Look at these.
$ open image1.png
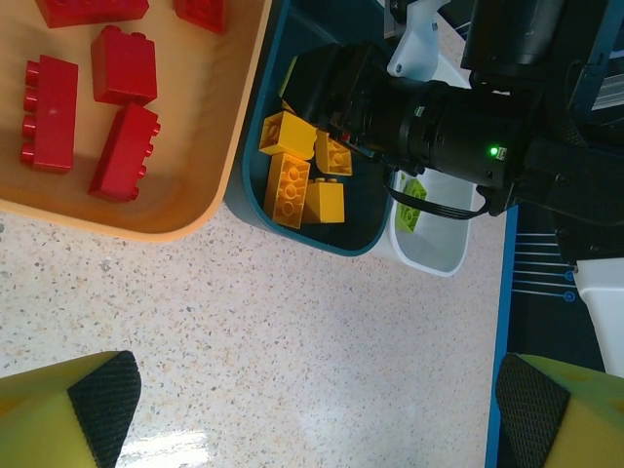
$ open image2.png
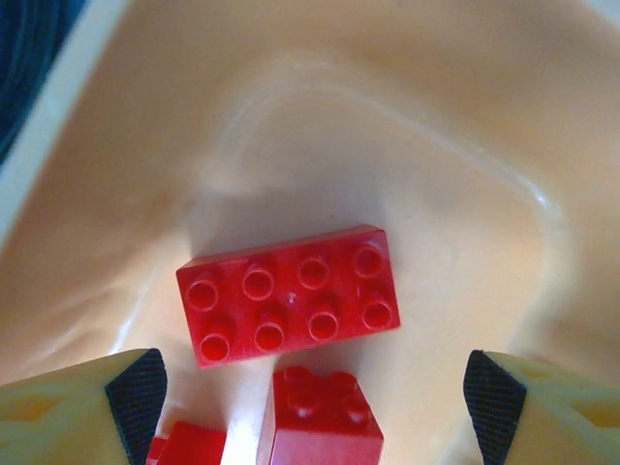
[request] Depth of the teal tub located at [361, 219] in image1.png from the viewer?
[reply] about 375 millimetres
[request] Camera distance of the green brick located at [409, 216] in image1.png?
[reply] about 477 millimetres
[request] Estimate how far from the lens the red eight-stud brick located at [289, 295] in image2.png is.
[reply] about 110 millimetres
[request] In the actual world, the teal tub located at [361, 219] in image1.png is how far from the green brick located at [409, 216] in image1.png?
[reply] about 126 millimetres
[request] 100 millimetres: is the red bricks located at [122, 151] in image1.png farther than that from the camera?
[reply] yes
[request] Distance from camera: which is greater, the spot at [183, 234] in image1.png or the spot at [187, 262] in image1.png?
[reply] the spot at [187, 262] in image1.png
